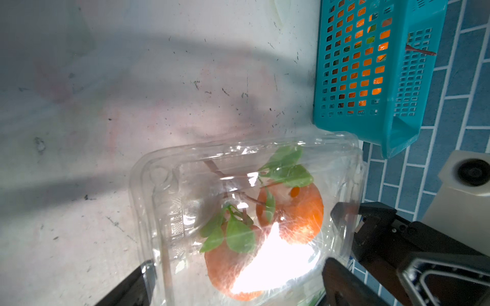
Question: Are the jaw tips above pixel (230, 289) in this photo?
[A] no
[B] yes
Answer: B

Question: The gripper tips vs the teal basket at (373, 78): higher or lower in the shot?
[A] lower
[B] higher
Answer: A

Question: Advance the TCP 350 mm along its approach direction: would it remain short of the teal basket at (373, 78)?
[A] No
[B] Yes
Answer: A

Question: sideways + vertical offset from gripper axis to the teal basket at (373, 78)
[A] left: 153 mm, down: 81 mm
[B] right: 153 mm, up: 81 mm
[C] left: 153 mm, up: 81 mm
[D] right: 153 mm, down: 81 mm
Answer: B

